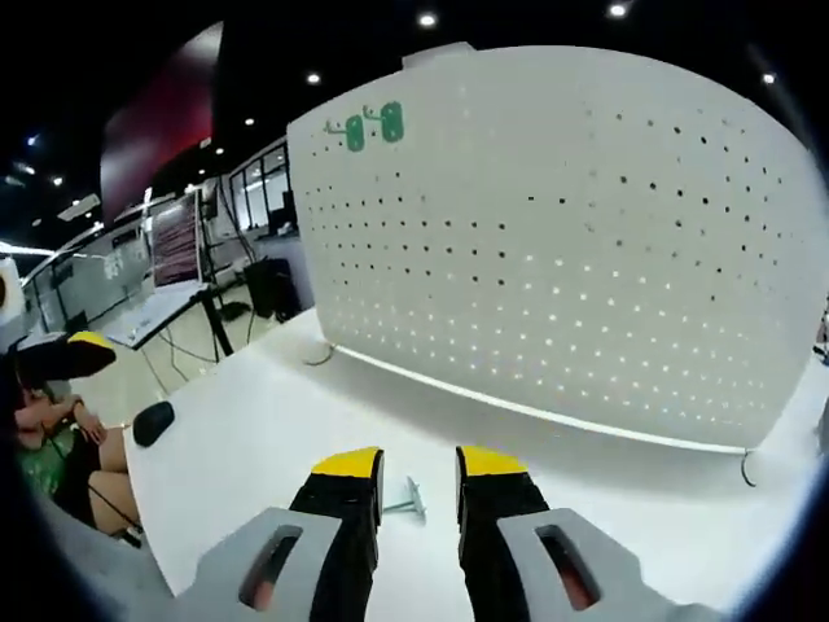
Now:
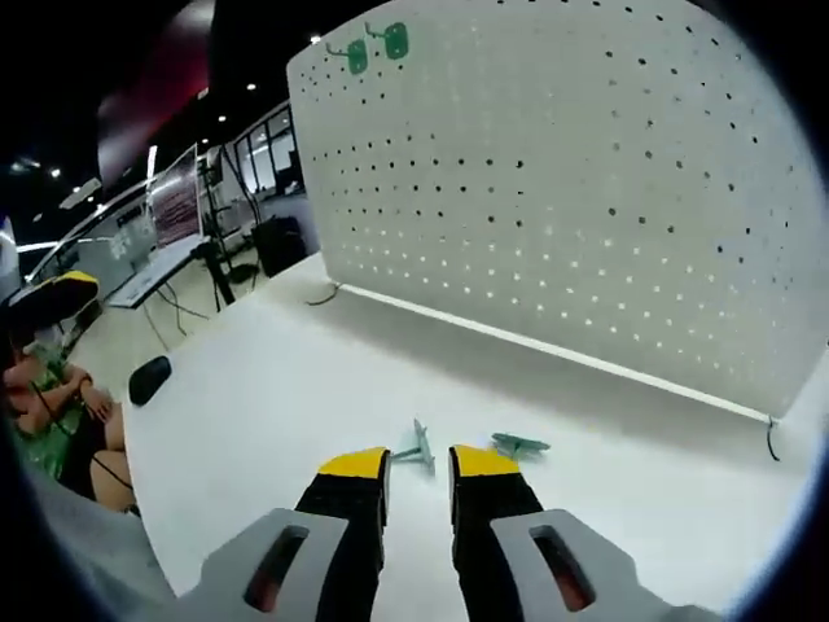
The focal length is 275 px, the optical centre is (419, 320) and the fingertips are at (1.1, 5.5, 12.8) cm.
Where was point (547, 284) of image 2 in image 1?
[527, 336]
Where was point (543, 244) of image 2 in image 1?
[524, 300]
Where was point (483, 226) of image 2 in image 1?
[468, 285]
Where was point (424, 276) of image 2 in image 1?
[412, 330]
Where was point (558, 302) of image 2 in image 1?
[537, 352]
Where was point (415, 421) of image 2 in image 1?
[408, 478]
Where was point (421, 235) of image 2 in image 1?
[411, 297]
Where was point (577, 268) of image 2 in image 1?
[556, 321]
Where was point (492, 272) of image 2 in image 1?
[475, 327]
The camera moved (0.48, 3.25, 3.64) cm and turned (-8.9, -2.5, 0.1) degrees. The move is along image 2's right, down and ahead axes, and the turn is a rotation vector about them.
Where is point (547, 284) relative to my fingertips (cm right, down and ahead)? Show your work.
Same point in image 1: (527, 336)
Lens distortion: too large to triangulate
Estimated depth ≈ 22.5 cm
Right of the camera ≈ 11.4 cm
Down from the camera ≈ -3.2 cm
Offset = (right, down, depth) − fingertips = (11.4, -3.2, 22.5) − (1.1, 5.5, 12.8) = (10.3, -8.7, 9.7) cm
Between the fingers? no
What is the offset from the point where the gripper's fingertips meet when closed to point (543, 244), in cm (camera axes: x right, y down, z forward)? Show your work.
Same point in image 1: (524, 300)
Lens distortion: too large to triangulate
Estimated depth ≈ 20.7 cm
Right of the camera ≈ 10.4 cm
Down from the camera ≈ -6.4 cm
Offset = (right, down, depth) − fingertips = (10.4, -6.4, 20.7) − (1.1, 5.5, 12.8) = (9.3, -11.9, 7.9) cm
Between the fingers? no
